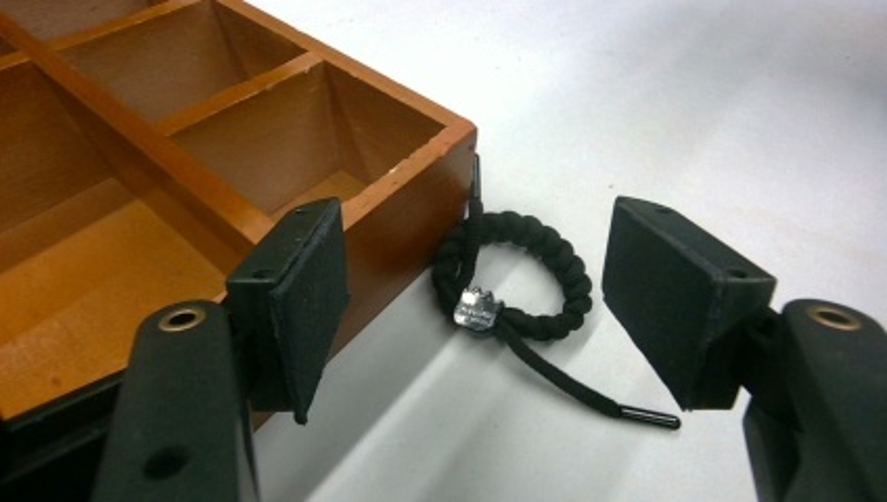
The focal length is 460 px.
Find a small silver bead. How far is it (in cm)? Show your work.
Location: (478, 308)
Endpoints: (468, 329), (485, 291)
Apparent span = √((485 - 468)² + (329 - 291)²) = 42 px
True span ≈ 1.3 cm
Distance from the camera = focal length × true span / apparent span = 460 × 1.3 / 42 = 14.2 cm
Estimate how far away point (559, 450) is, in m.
0.12
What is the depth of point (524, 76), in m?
0.24
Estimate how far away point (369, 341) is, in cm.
14.2
